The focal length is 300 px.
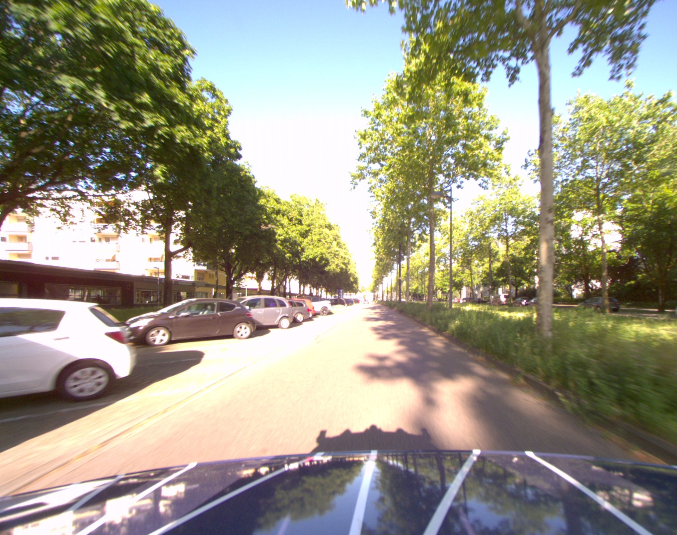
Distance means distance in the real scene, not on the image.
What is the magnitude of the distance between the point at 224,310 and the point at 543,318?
10.8m

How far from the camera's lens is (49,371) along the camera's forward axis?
4.64 m

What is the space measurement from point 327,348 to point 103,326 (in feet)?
19.7

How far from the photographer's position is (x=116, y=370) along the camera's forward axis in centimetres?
507

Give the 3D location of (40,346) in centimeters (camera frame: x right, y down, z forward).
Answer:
(-409, 114, 466)

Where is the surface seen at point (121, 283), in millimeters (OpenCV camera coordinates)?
(-21871, 1815, 34062)

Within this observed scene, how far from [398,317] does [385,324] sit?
5.73 meters

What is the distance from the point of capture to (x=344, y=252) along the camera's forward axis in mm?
57388

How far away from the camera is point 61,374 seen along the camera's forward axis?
468 centimetres

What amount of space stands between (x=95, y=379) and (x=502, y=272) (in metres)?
57.6

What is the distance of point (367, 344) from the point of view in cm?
1041

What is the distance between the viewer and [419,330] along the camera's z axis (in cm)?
1365

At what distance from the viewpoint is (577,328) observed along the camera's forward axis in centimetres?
722

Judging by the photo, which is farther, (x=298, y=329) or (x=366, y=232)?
(x=366, y=232)

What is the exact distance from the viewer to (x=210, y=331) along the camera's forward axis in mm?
10608

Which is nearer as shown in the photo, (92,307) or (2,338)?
(2,338)

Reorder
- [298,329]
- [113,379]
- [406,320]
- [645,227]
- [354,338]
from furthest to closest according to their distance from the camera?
[645,227]
[406,320]
[298,329]
[354,338]
[113,379]

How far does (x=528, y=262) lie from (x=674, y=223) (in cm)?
2040

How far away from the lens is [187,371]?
23.6 ft

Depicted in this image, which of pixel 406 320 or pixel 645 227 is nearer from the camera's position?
pixel 406 320

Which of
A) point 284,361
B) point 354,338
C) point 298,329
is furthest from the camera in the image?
point 298,329

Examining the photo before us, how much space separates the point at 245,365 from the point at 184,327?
3577mm

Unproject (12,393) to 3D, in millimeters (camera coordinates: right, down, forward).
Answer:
(-4284, 1708, 4434)
